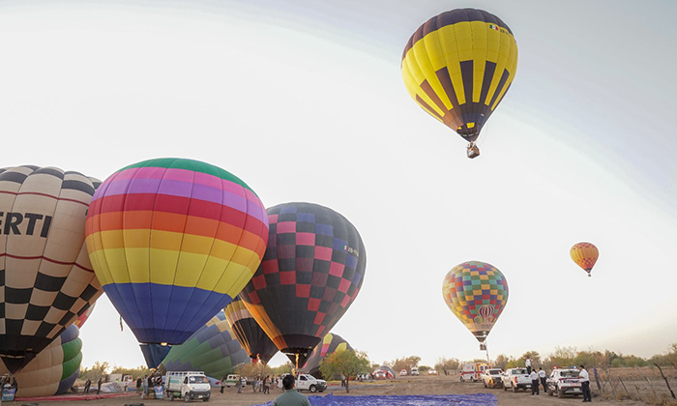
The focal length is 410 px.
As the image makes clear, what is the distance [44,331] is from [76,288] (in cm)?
185

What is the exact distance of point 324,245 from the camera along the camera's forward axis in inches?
791

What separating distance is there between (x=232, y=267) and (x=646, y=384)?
19.3 metres

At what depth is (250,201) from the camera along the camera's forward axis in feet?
53.2

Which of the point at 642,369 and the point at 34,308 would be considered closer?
the point at 34,308

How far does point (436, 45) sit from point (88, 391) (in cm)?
2698

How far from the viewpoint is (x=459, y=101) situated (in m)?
18.1

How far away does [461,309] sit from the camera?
112 ft

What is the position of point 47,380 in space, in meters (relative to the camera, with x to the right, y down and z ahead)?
(-13.35, 8.15, 18.91)

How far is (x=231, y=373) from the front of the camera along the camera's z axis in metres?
30.6

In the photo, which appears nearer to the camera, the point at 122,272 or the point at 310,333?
the point at 122,272

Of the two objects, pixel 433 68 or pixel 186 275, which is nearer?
pixel 186 275

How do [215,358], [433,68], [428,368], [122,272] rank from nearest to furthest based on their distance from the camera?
[122,272] < [433,68] < [215,358] < [428,368]

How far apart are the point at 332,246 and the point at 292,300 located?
3221mm

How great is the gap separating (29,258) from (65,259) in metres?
1.08

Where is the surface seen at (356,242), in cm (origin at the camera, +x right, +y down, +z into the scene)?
(95, 208, 2183)

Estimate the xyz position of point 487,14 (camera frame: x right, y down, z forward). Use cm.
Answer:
(685, -863, 1888)

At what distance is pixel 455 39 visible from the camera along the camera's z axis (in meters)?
17.9

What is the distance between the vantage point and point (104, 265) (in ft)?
46.4

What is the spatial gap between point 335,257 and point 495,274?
20.1 metres

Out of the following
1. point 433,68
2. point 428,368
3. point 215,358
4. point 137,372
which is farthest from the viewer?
point 428,368

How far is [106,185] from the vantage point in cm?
1508
